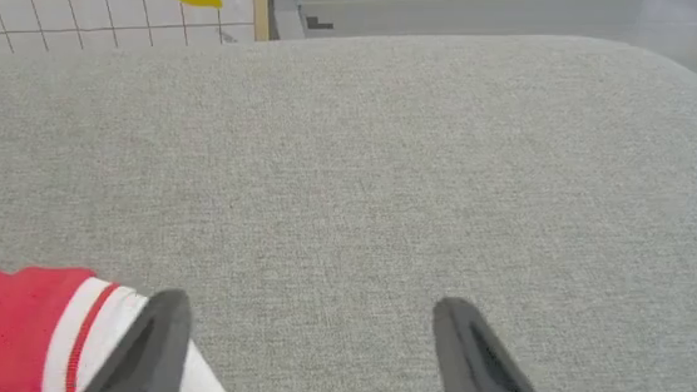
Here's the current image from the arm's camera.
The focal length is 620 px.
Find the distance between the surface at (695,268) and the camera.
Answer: 27.1 centimeters.
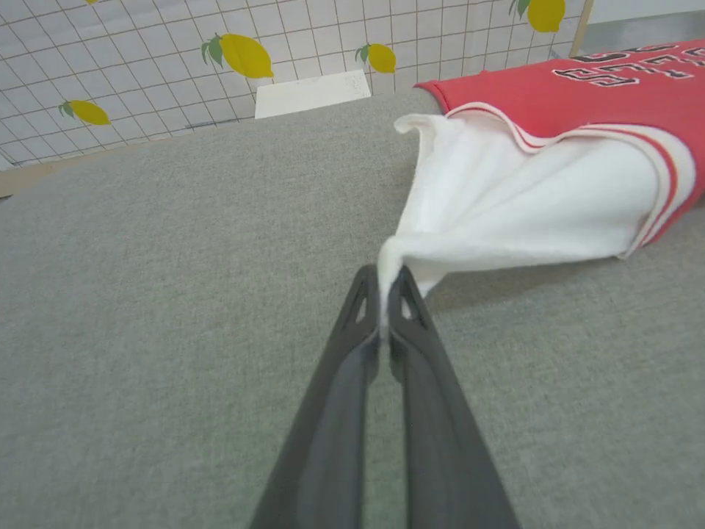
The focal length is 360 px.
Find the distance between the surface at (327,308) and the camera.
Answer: 14.9 centimeters.
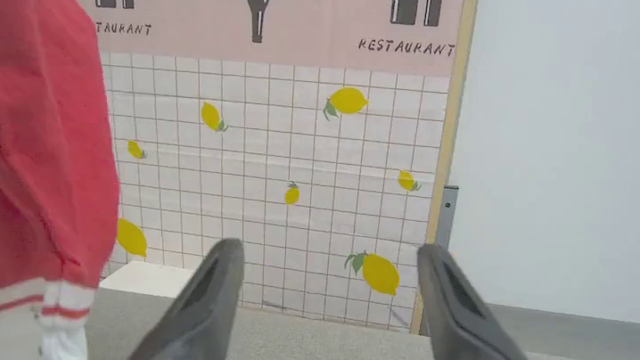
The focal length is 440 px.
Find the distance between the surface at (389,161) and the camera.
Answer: 88.4 centimeters.
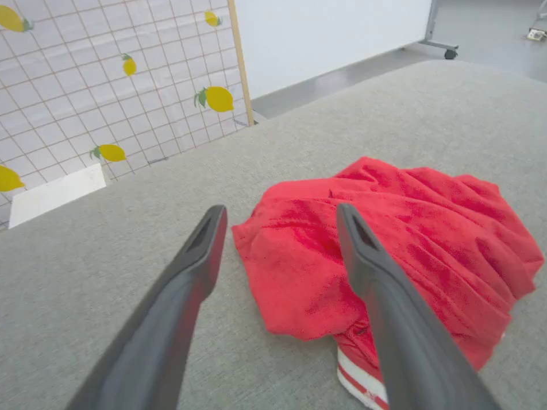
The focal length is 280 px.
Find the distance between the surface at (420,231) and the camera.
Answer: 16.4 centimeters.
